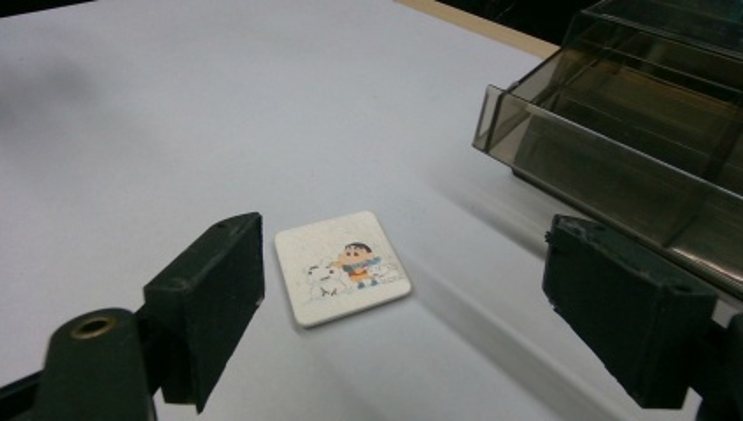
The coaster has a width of six centimetres.
